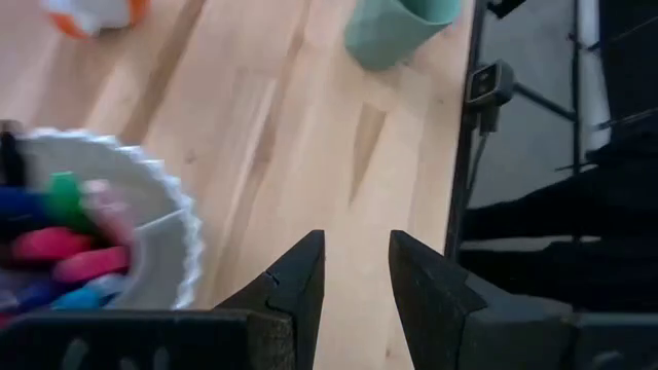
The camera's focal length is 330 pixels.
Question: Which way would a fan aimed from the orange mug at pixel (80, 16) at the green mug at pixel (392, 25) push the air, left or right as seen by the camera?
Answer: right

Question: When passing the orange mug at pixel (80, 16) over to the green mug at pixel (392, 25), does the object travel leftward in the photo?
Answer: no

